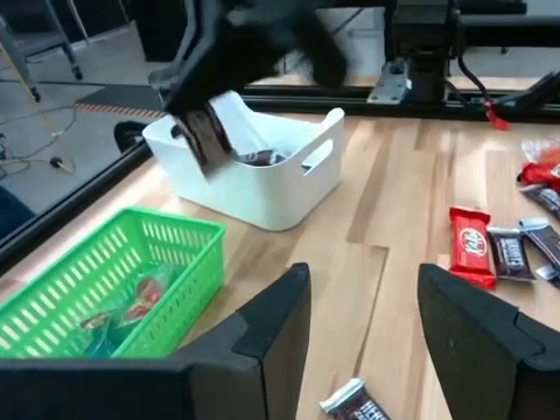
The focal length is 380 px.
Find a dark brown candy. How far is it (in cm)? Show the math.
Position in the image: (505, 238)
Edges: (494, 257), (524, 251)
Span in pixels = sqrt((524 - 494)^2 + (257 - 251)^2) = 31 px
Real span: about 2.7 cm
Distance = focal length * real span / span in pixels = 380 * 2.7 / 31 = 33.1 cm
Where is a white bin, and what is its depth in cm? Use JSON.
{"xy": [266, 196], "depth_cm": 34.8}
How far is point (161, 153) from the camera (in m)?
0.401
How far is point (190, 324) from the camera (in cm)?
29.6
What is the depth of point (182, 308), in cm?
27.6
